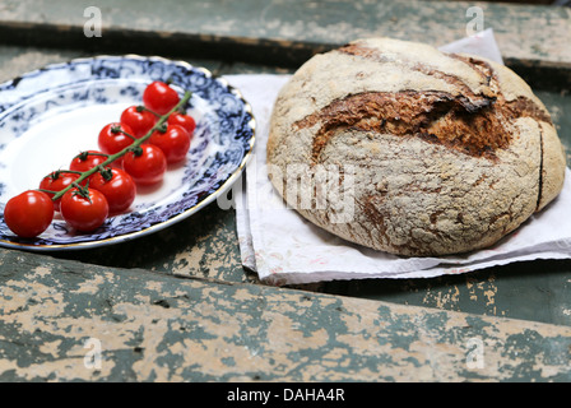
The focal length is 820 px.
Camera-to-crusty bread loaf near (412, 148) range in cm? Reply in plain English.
From the look of it, the crusty bread loaf near (412, 148) is 56.0 cm from the camera.
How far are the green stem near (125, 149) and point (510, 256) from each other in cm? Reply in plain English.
Between the green stem near (125, 149) and point (510, 256), the distance is 28.6 cm.
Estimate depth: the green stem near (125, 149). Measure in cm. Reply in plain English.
The camera is separated from the green stem near (125, 149) by 60.1 cm.
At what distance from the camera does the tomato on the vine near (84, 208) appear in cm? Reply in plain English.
Looking through the camera, the tomato on the vine near (84, 208) is about 55.2 cm away.
